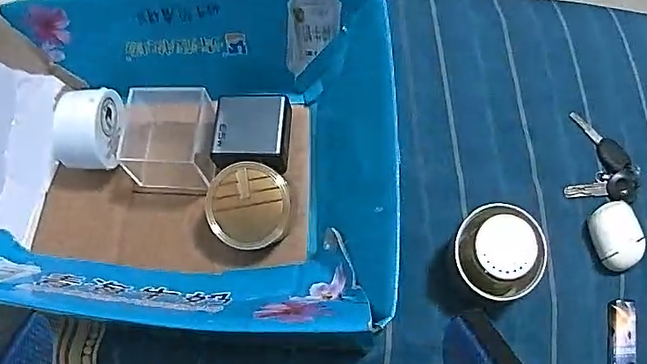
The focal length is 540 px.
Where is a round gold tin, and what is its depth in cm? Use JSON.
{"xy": [248, 214], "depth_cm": 37.8}
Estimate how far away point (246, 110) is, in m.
0.418
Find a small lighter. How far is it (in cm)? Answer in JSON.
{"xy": [621, 349], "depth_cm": 31.9}
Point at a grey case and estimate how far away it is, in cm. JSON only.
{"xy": [250, 127], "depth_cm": 41.2}
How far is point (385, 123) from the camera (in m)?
0.319
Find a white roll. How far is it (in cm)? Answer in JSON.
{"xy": [88, 140], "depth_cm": 40.2}
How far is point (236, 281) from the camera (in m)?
0.380
